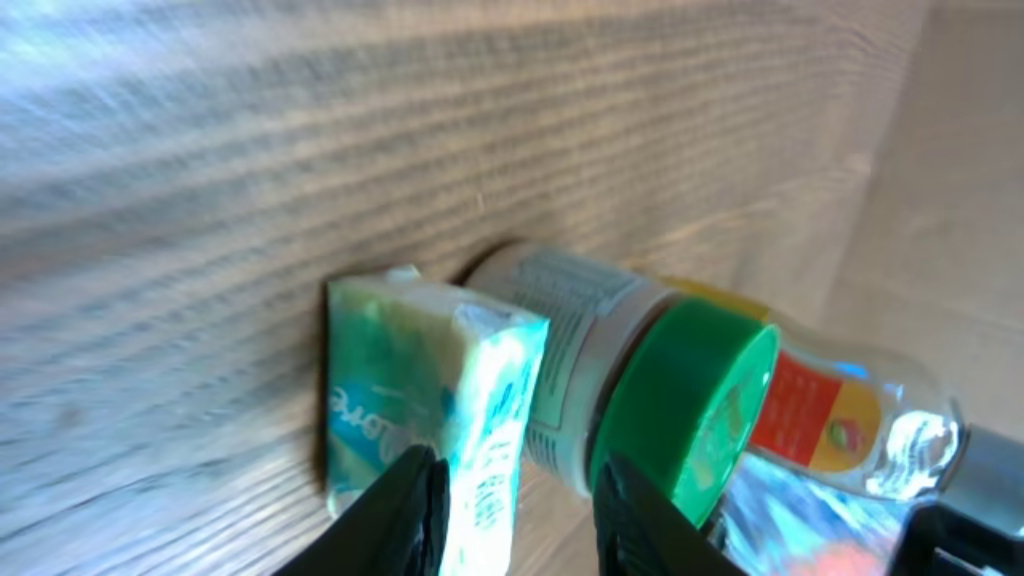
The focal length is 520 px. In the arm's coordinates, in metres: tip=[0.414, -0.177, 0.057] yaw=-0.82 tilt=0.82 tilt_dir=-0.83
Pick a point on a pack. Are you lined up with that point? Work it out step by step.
Pack: at (426, 384)
Where the gripper would land, going straight down: (411, 402)
Error right in the picture ≈ 0.003 m
Error up in the picture ≈ 0.004 m
Picture right, in the arm's axes = (cos(yaw), sin(yaw)) = (cos(-0.82), sin(-0.82)) = (0.682, -0.731)
Picture up, in the arm's axes = (-sin(yaw), cos(yaw)) = (0.731, 0.682)
Move = error right × picture right + error up × picture up = 0.003 × (0.682, -0.731) + 0.004 × (0.731, 0.682) = (0.005, 0.001) m
Goal = tip + move = (0.414, -0.177) + (0.005, 0.001) = (0.419, -0.176) m
Length of the move = √(0.005² + 0.001²) = 0.005 m
Lined up (within 0.02 m)? 0.005 < 0.02, so yes
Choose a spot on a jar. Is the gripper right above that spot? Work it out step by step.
Jar: at (642, 407)
Where the gripper would land, going straight down: (411, 402)
Error right in the picture ≈ 0.040 m
Error up in the picture ≈ -0.006 m
Picture right, in the arm's axes = (cos(yaw), sin(yaw)) = (cos(-0.82), sin(-0.82)) = (0.682, -0.731)
Picture up, in the arm's axes = (-sin(yaw), cos(yaw)) = (0.731, 0.682)
Move = error right × picture right + error up × picture up = 0.040 × (0.682, -0.731) + (-0.006) × (0.731, 0.682) = (0.023, -0.033) m
Goal = tip + move = (0.414, -0.177) + (0.023, -0.033) = (0.437, -0.210) m
Length of the move = √(0.023² + (-0.033)²) = 0.040 m
Lined up (within 0.02 m)? 0.040 ≥ 0.02, so no
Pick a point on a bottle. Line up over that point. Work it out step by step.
Bottle: at (832, 424)
Where the gripper would land, going straight down: (411, 402)
Error right in the picture ≈ 0.141 m
Error up in the picture ≈ -0.057 m
Picture right, in the arm's axes = (cos(yaw), sin(yaw)) = (cos(-0.82), sin(-0.82)) = (0.682, -0.731)
Picture up, in the arm's axes = (-sin(yaw), cos(yaw)) = (0.731, 0.682)
Move = error right × picture right + error up × picture up = 0.141 × (0.682, -0.731) + (-0.057) × (0.731, 0.682) = (0.054, -0.142) m
Goal = tip + move = (0.414, -0.177) + (0.054, -0.142) = (0.468, -0.319) m
Length of the move = √(0.054² + (-0.142)²) = 0.152 m
Lined up already (within 0.02 m)? 0.152 ≥ 0.02, so no
